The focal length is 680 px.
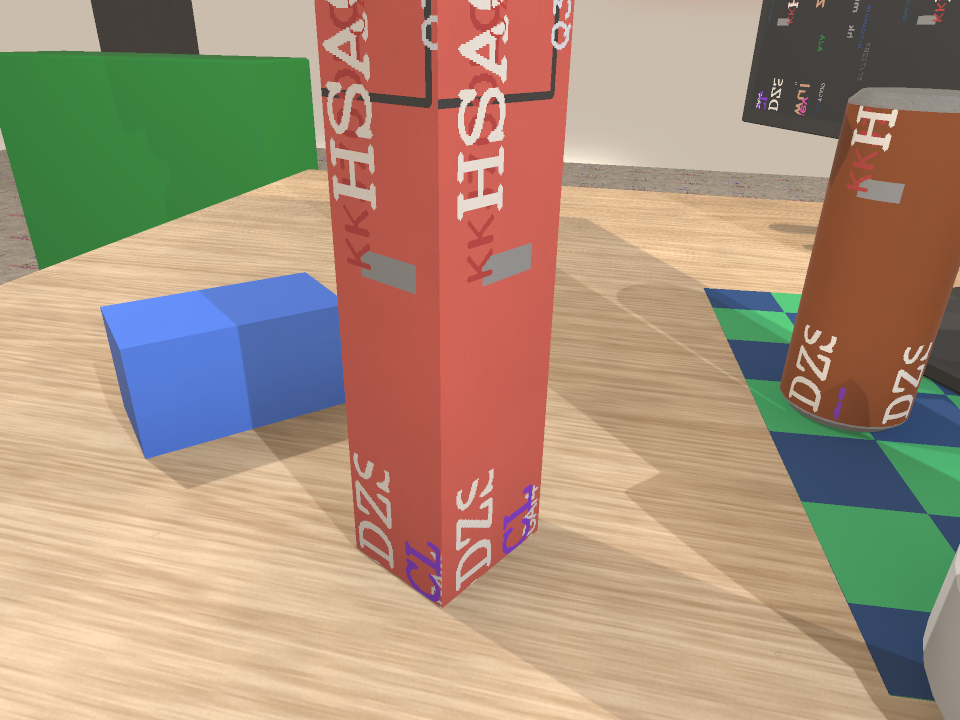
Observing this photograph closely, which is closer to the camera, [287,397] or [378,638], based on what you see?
[378,638]

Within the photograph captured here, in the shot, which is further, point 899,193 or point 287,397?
point 287,397

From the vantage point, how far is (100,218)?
3.992ft

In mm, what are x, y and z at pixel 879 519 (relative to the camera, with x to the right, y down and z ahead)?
(140, 56, 236)

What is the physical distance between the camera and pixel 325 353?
289mm

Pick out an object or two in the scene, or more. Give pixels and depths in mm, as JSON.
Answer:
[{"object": "block", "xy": [225, 359], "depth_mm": 265}]

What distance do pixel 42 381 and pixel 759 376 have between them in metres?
0.344

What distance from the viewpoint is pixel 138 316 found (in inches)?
10.60

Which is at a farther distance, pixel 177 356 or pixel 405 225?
pixel 177 356

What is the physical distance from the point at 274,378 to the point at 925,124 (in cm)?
25.9

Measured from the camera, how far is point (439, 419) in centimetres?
16.8

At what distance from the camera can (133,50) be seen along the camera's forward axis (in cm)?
254.7

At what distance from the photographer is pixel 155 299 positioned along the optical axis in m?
0.286

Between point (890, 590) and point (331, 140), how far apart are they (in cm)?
20.7

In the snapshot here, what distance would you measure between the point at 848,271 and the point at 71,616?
291 millimetres

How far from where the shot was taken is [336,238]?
0.173 meters

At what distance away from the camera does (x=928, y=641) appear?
178mm

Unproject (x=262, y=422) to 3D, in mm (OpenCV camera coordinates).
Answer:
(-91, 26, 284)
